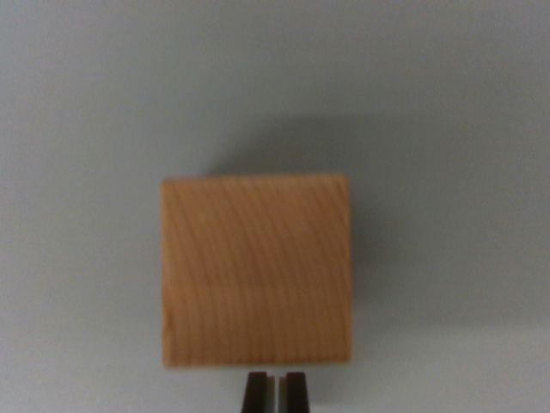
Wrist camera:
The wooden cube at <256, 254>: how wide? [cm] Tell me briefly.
To grasp the wooden cube at <256, 254>, the gripper must open about 4 cm.

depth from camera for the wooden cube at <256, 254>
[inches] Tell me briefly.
The wooden cube at <256, 254> lies at roughly 5 in from the camera.

